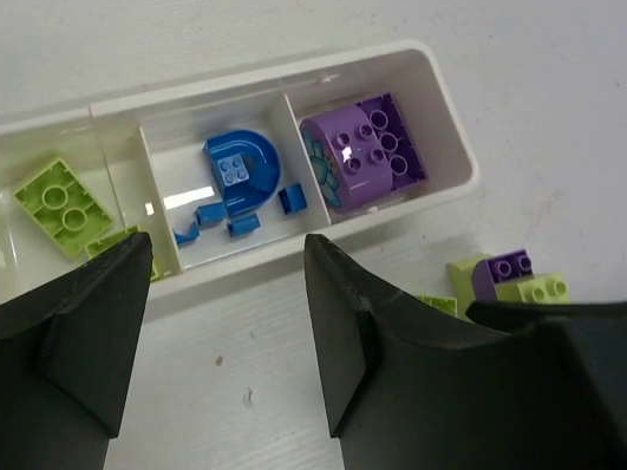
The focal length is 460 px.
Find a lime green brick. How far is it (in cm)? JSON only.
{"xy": [53, 197], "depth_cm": 24.8}
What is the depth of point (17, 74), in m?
0.282
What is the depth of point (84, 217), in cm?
25.5
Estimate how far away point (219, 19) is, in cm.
32.1
